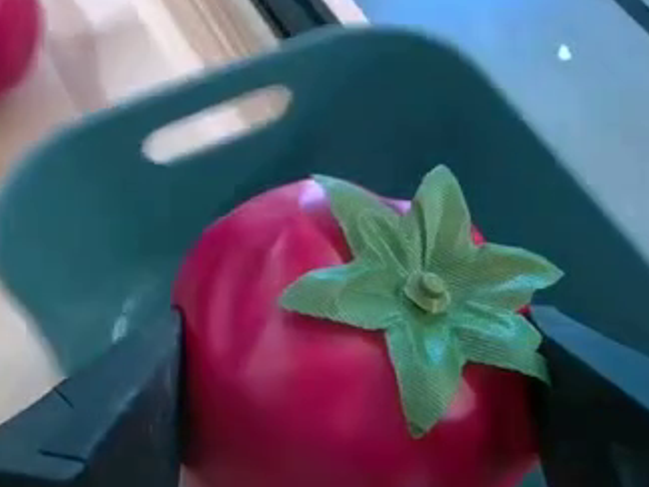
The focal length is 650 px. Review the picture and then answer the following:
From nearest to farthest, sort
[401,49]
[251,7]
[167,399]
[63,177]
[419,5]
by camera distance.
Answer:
[167,399], [63,177], [401,49], [251,7], [419,5]

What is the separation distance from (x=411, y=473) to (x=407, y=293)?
2.3cm

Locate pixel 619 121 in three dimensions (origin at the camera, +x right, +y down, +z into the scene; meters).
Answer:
(0.690, -0.286, 1.524)

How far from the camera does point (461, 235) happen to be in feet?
0.32

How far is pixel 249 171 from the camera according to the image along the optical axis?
8.49 inches

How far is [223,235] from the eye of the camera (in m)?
0.10

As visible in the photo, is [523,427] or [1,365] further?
[1,365]

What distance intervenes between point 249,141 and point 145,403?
0.14 metres

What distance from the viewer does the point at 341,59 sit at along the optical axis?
197 millimetres

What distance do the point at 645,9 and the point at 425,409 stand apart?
77.25 inches

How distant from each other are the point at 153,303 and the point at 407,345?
157mm

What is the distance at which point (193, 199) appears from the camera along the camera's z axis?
0.21 metres

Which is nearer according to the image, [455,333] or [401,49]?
[455,333]

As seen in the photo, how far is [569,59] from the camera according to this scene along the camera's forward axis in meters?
1.60

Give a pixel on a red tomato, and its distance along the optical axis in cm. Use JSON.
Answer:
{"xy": [347, 395], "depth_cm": 8.4}

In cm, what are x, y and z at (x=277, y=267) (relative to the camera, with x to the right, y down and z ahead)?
(-0.7, 0.3, 9.2)

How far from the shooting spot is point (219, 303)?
0.304ft

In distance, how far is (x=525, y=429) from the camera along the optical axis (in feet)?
0.31
